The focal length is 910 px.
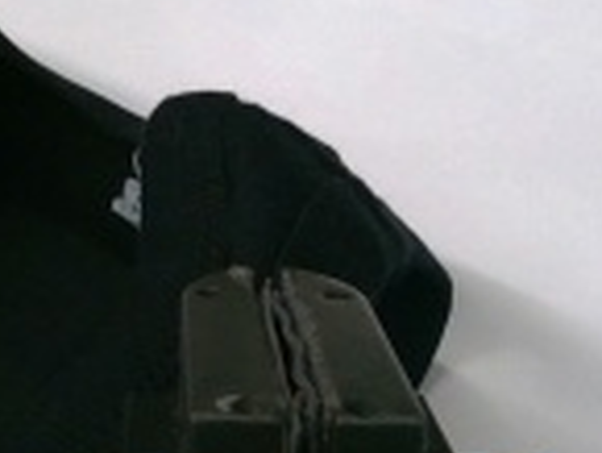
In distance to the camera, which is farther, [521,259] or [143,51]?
[143,51]

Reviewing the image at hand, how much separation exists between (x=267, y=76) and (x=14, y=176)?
82 mm

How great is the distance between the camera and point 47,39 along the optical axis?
0.303 metres

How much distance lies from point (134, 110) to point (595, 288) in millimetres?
139

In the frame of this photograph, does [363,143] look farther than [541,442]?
Yes

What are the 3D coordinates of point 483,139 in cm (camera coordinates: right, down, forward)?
(4.7, -2.3, 25.0)

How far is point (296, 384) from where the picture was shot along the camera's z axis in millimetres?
85

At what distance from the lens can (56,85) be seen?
263 millimetres

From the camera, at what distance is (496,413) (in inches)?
7.90

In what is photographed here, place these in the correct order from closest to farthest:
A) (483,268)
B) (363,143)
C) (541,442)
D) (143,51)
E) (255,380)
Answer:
1. (255,380)
2. (541,442)
3. (483,268)
4. (363,143)
5. (143,51)

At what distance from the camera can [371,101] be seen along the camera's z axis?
26.5 centimetres

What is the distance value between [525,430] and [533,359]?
0.058ft

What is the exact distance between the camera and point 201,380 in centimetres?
8.1

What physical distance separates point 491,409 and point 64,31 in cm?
19.1

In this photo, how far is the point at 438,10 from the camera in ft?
0.937

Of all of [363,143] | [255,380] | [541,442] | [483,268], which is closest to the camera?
[255,380]

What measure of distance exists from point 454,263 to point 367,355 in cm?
14.3

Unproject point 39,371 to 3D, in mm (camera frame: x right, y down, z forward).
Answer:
(-65, 36, 217)

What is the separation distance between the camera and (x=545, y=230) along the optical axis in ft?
0.753

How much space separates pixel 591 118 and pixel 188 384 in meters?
0.195

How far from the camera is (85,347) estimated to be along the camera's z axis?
22.0cm

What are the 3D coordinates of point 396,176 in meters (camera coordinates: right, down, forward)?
(0.024, -0.013, 0.246)
